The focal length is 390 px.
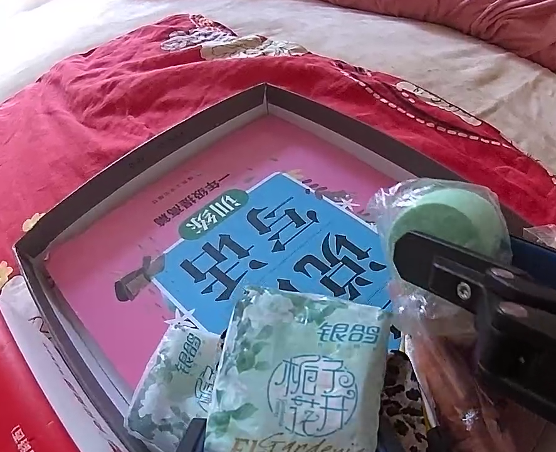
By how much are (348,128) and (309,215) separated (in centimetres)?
7.6

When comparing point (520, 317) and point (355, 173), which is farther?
point (355, 173)

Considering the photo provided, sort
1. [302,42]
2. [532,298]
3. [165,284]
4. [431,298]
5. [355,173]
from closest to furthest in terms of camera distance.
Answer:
[532,298], [431,298], [165,284], [355,173], [302,42]

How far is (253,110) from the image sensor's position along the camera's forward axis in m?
0.30

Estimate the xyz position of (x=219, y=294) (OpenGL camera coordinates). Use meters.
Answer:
(-0.031, -0.036, -0.200)

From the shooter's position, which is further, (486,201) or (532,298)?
(486,201)

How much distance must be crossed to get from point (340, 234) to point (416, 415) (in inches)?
4.87

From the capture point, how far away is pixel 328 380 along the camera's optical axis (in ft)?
0.32

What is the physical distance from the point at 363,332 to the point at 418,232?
46 mm

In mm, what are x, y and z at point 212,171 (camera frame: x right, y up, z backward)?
(-46, 39, -267)

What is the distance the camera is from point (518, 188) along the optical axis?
0.24 m

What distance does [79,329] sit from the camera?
189 millimetres

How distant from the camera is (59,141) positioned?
0.34m

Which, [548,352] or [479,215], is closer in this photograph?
[548,352]

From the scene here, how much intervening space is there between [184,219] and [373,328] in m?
0.16

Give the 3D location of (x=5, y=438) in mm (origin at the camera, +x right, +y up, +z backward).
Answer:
(-84, -56, -81)

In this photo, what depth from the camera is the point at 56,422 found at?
0.09 metres

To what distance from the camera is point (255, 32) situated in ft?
1.63

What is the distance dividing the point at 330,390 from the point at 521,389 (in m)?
0.05

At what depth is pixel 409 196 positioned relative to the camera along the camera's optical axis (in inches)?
5.54

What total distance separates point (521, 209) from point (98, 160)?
0.33 metres

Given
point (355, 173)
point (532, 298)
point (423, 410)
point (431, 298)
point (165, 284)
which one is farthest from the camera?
point (355, 173)

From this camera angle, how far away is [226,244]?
22.3 cm
